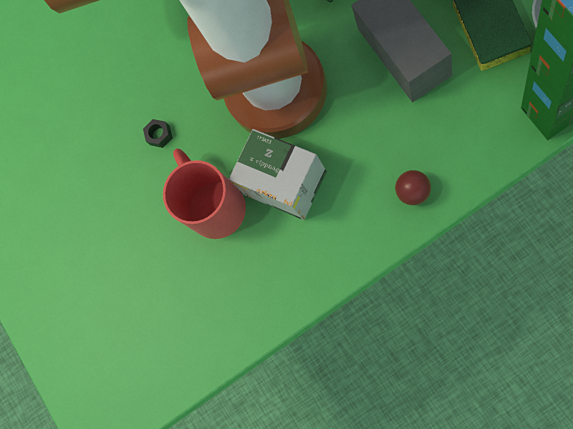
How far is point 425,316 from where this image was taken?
1.800 m

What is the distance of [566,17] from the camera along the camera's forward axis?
2.299ft

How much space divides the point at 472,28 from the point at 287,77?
25.2 cm

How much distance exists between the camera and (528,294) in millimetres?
1764

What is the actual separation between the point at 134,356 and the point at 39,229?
224 millimetres

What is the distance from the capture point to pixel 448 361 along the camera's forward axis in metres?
1.768

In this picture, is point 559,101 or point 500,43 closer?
point 559,101

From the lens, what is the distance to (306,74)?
3.366 ft

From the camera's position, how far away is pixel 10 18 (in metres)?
1.180

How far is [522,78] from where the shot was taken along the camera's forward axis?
3.290 feet

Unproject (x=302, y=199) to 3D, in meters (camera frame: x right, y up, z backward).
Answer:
(0.019, 0.018, -0.977)

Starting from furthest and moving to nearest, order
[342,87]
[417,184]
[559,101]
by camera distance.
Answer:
[342,87] → [417,184] → [559,101]

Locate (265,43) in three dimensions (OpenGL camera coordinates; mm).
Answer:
(-23, 184, -872)

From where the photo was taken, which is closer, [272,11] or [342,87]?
[272,11]

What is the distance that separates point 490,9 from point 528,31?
5.8 centimetres

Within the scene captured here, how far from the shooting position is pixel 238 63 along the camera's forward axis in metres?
0.884

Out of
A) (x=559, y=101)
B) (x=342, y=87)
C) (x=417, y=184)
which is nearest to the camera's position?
(x=559, y=101)

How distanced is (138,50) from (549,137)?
1.830ft

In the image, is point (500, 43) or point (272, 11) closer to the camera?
point (272, 11)

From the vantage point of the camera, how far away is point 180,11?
112.4cm

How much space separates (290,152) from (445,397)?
981mm

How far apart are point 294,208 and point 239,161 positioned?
8.7 cm

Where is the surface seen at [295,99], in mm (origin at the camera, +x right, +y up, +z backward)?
(11, 144, -1021)
